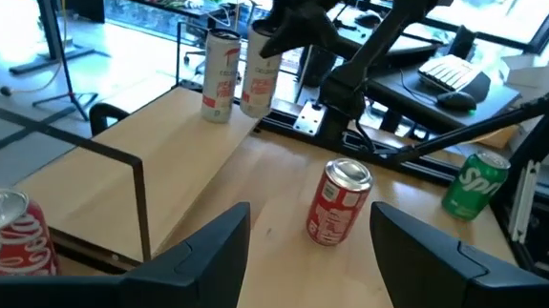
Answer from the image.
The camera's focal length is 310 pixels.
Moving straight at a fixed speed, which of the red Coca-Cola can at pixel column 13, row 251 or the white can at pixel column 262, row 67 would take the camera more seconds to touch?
the white can
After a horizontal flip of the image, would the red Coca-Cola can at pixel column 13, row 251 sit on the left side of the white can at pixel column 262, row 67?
no
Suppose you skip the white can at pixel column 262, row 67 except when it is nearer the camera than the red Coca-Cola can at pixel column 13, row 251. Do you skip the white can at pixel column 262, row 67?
yes
